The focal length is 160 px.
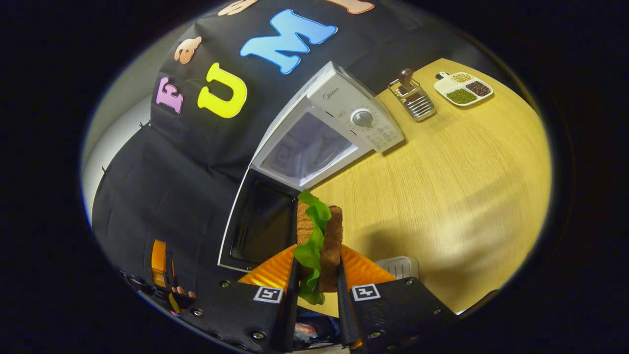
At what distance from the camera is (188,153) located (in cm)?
85.5

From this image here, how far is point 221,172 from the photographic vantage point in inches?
37.76

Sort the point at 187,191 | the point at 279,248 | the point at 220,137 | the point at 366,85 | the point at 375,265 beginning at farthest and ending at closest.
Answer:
the point at 187,191 → the point at 220,137 → the point at 366,85 → the point at 279,248 → the point at 375,265

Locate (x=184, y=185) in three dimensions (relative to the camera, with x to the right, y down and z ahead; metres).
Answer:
(-1.166, 0.050, 1.030)

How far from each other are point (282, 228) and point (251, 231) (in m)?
0.096

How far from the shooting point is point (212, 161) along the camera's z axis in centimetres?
90.1

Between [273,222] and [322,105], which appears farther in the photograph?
[273,222]

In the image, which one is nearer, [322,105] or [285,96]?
[322,105]

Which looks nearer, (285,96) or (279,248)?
(279,248)

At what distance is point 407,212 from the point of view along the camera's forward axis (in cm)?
25.6

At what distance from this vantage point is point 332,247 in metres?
0.113

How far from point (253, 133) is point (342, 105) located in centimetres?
65.0

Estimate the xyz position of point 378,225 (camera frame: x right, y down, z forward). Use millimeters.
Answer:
(127, 106, 294)

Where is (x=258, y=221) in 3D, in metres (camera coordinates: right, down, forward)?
(-0.152, 0.124, 0.385)

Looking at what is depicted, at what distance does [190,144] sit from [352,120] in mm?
1076

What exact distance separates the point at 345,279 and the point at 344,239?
0.275 metres

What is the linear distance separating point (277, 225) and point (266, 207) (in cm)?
6.7

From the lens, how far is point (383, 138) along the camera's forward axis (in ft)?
1.052

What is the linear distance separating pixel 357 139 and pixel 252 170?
0.318 metres

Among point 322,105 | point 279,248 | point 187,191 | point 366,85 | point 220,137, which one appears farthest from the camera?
point 187,191

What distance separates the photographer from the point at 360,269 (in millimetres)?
94

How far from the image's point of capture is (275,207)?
445mm

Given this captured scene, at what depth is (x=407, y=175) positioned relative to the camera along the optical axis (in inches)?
11.55
